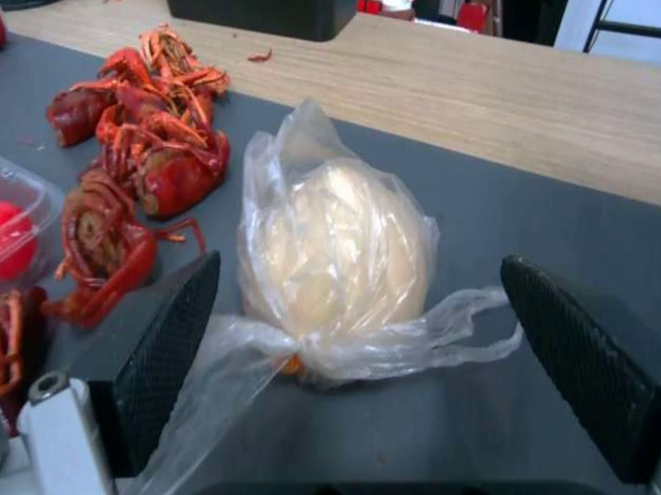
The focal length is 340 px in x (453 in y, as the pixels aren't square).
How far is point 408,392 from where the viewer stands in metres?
0.140

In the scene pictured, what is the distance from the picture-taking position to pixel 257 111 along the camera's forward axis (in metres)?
0.280

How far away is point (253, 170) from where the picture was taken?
0.126 m

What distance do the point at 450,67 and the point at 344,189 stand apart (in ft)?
0.887

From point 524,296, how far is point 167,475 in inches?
5.21

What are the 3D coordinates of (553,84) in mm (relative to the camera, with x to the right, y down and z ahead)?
(212, -117, 321)

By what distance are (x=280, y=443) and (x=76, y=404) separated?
79mm

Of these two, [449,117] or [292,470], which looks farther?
[449,117]

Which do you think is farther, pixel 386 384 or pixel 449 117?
pixel 449 117

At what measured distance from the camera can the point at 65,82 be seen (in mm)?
315

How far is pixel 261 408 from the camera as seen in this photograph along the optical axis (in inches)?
5.40

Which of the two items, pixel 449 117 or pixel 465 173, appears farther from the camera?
pixel 449 117

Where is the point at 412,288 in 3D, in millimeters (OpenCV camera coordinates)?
(30, 11, 126)

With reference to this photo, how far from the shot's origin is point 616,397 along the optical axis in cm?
7.4

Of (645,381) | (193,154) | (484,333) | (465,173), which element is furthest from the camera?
(465,173)

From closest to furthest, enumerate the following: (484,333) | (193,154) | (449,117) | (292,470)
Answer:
(292,470)
(484,333)
(193,154)
(449,117)

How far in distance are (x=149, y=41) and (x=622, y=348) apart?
1.174ft

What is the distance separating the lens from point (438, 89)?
31.4cm

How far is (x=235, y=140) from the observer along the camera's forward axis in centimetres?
25.2

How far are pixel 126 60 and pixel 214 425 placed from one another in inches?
8.53

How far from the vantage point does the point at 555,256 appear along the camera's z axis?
18.6 centimetres

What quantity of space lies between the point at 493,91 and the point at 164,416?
32.8 centimetres

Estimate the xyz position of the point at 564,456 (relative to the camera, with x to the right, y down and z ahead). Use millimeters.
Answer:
(87, 58, 126)
